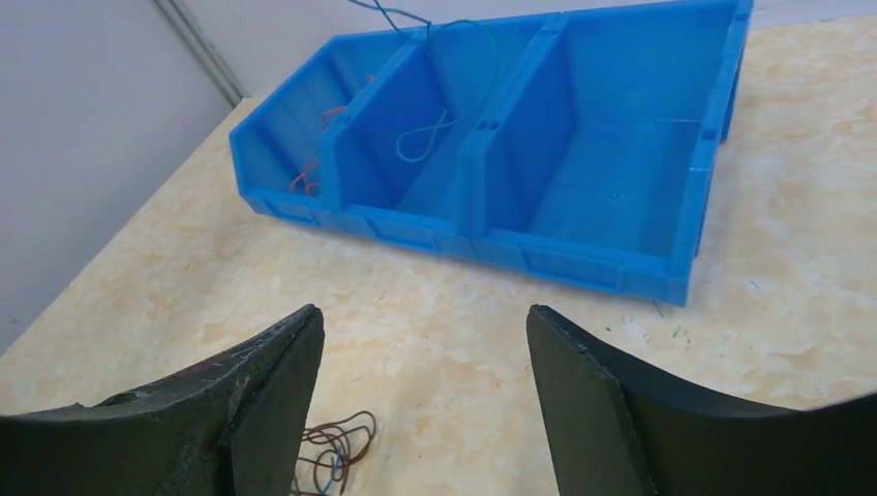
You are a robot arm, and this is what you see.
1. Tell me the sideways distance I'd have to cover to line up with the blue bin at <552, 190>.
11.3 cm right
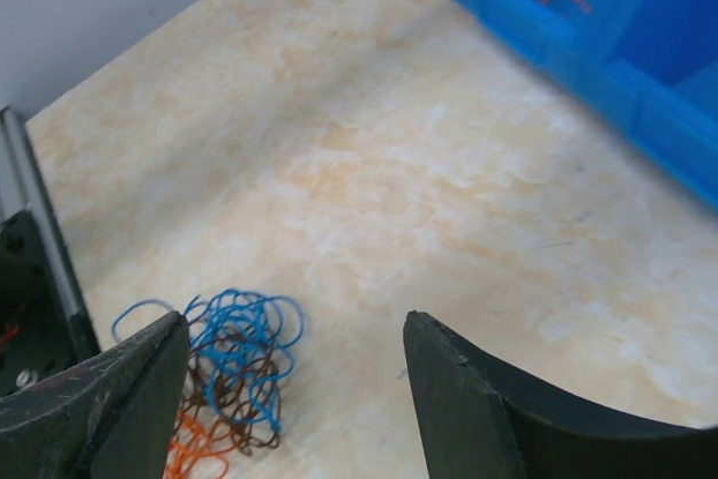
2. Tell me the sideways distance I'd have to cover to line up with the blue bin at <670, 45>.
21.7 cm right
